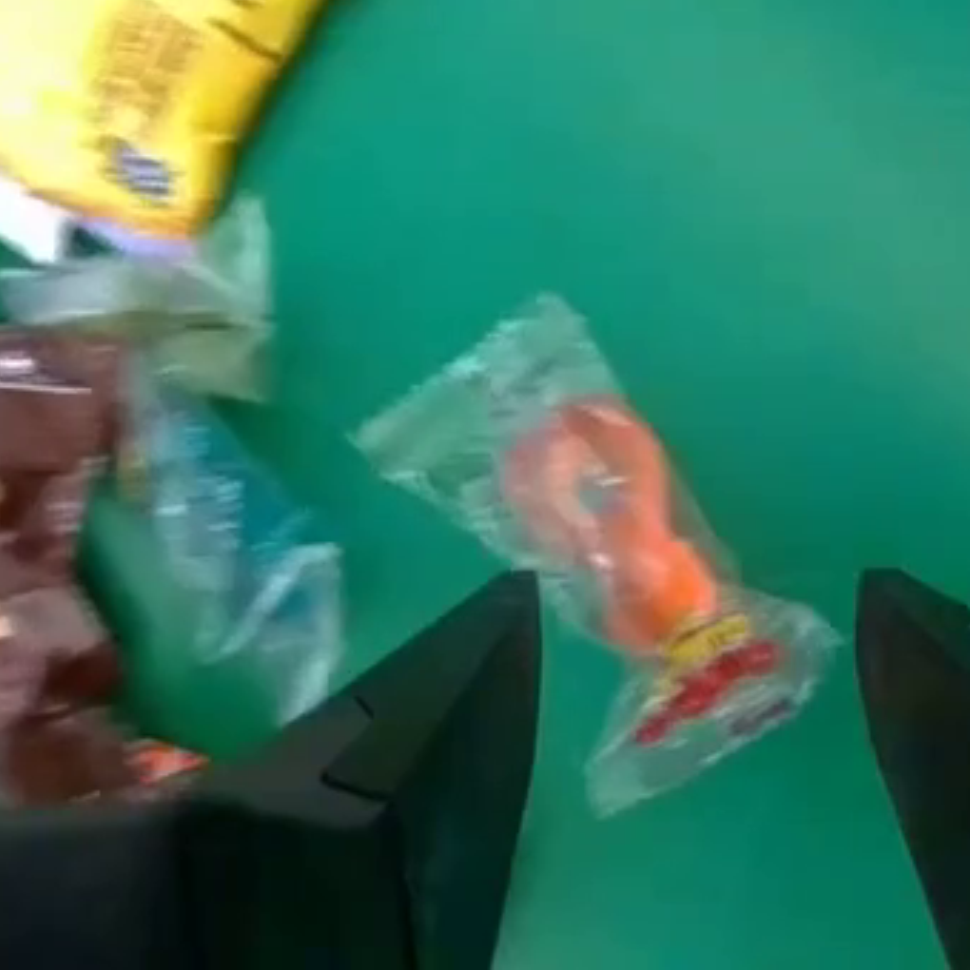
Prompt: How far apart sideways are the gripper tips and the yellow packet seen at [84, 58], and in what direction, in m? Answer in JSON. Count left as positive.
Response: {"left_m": 0.104}

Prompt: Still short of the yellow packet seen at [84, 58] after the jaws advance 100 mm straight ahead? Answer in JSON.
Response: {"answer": false}

